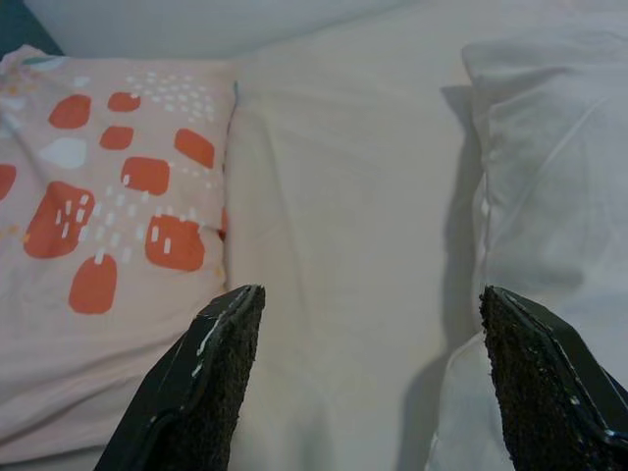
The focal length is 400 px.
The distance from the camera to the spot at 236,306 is 0.096 metres.
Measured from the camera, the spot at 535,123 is 0.373 metres away.
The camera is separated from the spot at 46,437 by 0.372 metres.
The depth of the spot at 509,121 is 0.409 metres.
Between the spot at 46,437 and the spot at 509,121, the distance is 0.545 metres.
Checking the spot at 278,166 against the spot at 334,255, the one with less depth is the spot at 334,255.
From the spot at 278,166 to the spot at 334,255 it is 0.195 metres.
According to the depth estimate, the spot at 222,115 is 0.649 metres from the camera.
